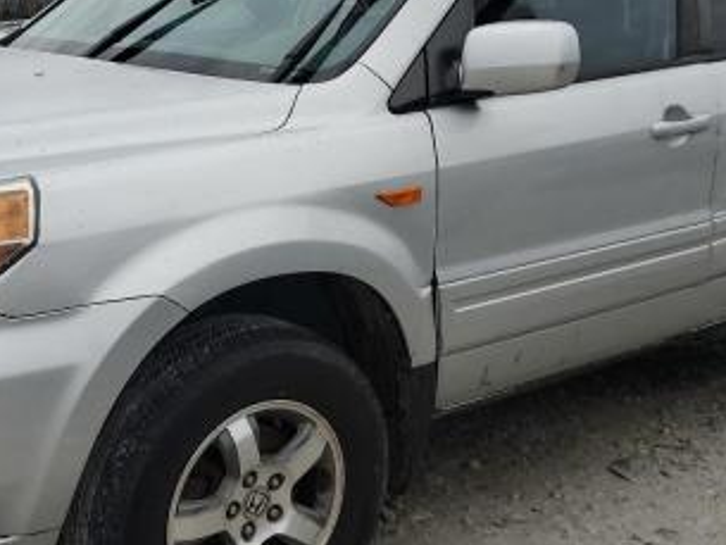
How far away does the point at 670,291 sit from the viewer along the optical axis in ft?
12.2

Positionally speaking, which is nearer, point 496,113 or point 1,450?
point 1,450

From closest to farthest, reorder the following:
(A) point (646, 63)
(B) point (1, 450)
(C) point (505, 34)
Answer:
(B) point (1, 450) < (C) point (505, 34) < (A) point (646, 63)

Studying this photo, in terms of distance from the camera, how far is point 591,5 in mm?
3464

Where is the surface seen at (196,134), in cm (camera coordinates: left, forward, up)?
(35, 266, 29)

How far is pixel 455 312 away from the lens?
10.2 feet

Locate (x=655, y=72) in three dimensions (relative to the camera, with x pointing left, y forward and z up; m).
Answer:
(-0.81, 3.59, 0.56)

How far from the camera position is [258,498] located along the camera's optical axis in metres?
2.78

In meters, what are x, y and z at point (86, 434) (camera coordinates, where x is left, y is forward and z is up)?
(0.53, 2.44, -0.31)

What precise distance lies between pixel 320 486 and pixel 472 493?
0.97 metres

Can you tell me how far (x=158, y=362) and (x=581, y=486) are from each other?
1.73 m

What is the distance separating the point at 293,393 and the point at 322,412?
11 centimetres

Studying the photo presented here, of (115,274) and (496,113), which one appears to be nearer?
(115,274)

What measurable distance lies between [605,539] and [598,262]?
0.76 meters

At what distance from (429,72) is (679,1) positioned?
3.55 ft

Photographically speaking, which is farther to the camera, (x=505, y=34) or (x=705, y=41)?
(x=705, y=41)

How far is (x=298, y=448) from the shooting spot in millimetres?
2839

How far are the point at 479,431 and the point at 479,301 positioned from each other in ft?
3.94

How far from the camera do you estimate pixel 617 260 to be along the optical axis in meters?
3.48

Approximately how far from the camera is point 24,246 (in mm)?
2355

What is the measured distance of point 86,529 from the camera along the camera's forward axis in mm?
2529

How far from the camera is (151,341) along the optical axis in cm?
250

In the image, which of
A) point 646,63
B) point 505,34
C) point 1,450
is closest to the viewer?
point 1,450
